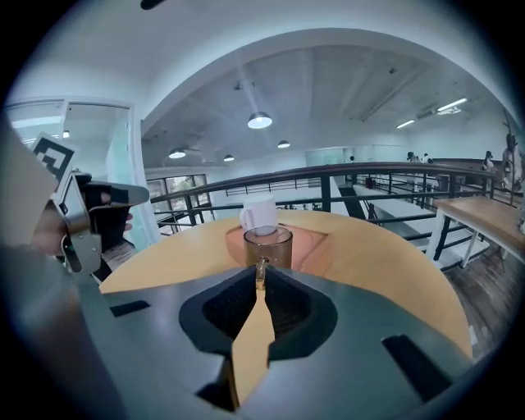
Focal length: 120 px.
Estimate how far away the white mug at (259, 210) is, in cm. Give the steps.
True span ≈ 8.7 cm
Edges: (239, 214), (276, 208)
Apparent span = sqrt((276 - 239)^2 + (214 - 208)^2) = 37 px
Distance from the camera = focal length * true span / apparent span = 120 * 8.7 / 37 = 28.2 cm
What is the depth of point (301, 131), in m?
4.888
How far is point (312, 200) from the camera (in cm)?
83.5
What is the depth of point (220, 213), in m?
6.827
